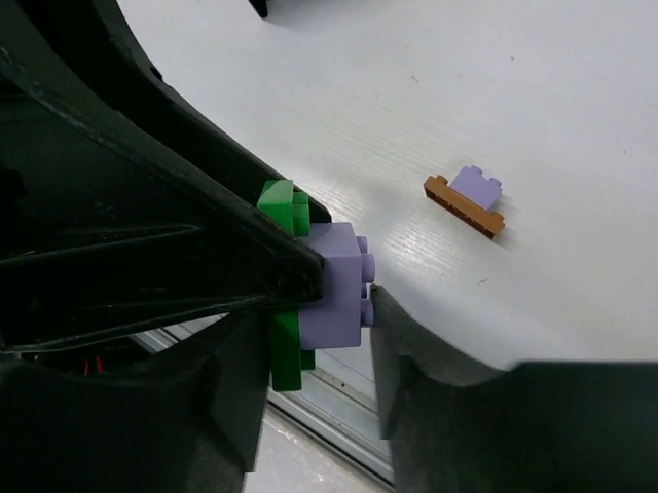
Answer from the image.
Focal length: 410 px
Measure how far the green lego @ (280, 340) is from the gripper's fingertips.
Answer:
The fingertips are 0.030 meters from the green lego @ (280, 340).
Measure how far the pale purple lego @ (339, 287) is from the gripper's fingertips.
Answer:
The fingertips are 0.031 meters from the pale purple lego @ (339, 287).
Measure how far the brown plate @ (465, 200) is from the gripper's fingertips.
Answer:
The fingertips are 0.174 meters from the brown plate @ (465, 200).
